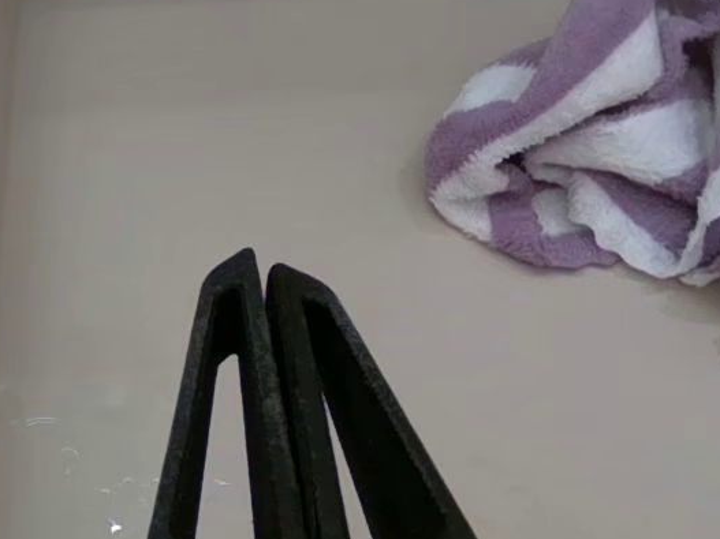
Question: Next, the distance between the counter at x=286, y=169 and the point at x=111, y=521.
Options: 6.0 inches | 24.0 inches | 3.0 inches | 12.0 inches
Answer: 6.0 inches

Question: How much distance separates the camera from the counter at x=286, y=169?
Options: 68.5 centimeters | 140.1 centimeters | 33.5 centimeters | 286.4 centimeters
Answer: 33.5 centimeters

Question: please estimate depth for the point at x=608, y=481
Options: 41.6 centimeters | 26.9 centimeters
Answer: 26.9 centimeters

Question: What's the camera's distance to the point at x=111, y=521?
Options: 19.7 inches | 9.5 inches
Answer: 9.5 inches

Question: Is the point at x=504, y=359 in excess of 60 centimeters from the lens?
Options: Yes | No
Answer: No

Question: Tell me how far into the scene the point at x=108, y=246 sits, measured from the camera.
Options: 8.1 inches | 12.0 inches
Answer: 12.0 inches

